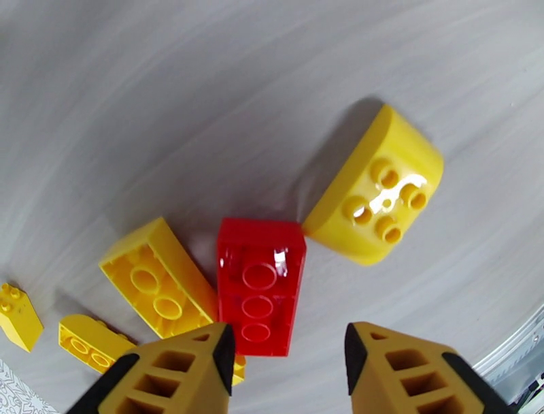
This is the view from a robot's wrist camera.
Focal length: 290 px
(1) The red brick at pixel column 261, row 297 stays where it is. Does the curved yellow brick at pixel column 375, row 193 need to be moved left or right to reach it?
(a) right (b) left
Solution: b
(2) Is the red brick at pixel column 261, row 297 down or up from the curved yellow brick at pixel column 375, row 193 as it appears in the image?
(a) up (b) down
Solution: b
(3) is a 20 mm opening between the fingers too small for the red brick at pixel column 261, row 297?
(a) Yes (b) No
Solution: a
